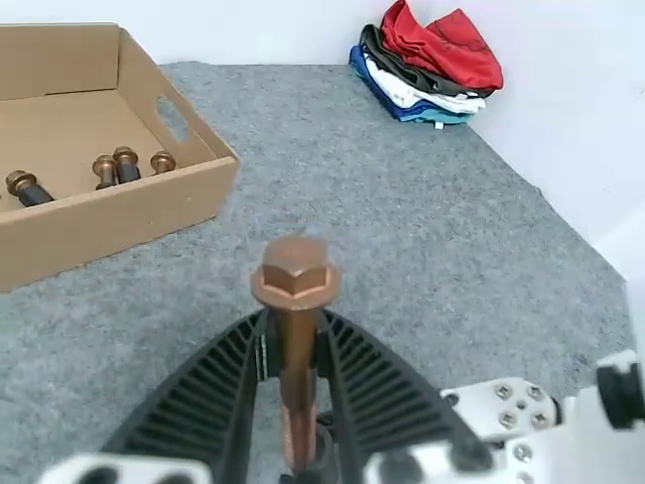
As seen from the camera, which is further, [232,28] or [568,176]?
[568,176]

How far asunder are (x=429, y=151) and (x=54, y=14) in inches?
17.93

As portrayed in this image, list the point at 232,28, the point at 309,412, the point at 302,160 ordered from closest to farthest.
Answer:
1. the point at 309,412
2. the point at 302,160
3. the point at 232,28

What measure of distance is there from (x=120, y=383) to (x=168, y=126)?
261 mm

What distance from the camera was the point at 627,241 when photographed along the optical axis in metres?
0.589

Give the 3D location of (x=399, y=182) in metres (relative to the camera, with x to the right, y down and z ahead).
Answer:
(0.095, -0.073, 0.550)

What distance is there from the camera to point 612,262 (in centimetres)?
61.2

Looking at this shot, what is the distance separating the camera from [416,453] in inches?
2.95

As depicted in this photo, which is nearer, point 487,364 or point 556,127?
point 487,364

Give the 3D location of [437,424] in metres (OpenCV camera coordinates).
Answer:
(0.021, 0.033, 0.084)

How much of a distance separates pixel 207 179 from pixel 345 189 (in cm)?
19.0

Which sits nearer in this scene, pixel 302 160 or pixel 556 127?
pixel 302 160

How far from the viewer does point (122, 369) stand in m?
0.291

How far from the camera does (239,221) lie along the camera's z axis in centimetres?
40.9

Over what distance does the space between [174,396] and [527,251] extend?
547 millimetres

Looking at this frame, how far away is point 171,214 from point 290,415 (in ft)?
0.826

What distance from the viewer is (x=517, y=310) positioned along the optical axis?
1.581 feet

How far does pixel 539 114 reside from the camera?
2.092 feet

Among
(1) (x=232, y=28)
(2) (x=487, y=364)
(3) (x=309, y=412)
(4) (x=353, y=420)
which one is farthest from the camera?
(1) (x=232, y=28)

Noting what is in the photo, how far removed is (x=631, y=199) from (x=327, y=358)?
0.607m

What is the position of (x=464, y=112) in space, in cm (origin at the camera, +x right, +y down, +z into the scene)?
(21.3, -19.3, 67.8)

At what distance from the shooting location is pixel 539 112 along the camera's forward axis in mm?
637

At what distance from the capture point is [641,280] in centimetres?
59.0
